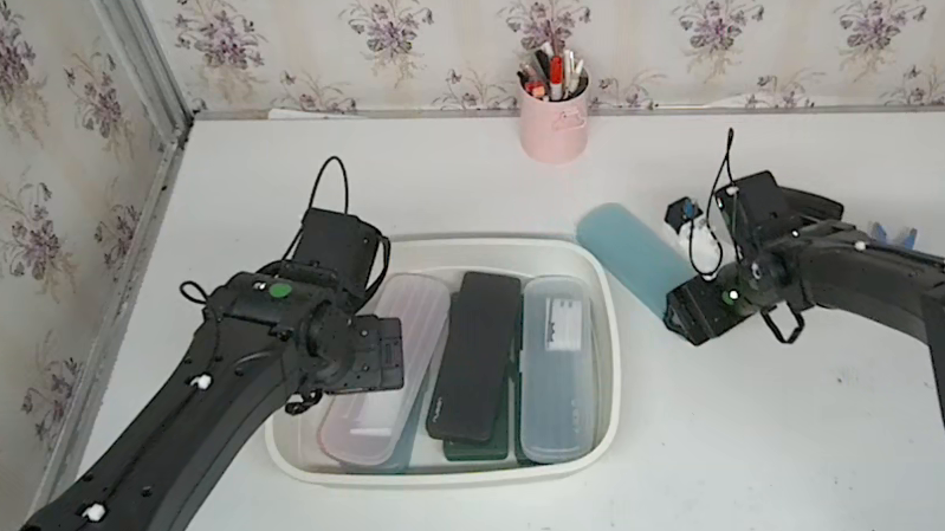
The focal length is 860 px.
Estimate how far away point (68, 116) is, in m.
1.014
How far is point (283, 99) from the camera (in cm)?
124.4
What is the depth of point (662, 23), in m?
1.169
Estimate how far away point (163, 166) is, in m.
1.225
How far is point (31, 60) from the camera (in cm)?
94.6
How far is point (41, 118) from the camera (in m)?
0.967
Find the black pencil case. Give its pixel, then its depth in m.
(479, 331), 0.955 m
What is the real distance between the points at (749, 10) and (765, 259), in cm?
49.4
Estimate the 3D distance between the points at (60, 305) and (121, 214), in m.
0.167
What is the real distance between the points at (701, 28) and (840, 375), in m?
0.492
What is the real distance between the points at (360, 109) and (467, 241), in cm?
36.5
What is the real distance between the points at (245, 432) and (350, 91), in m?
0.770
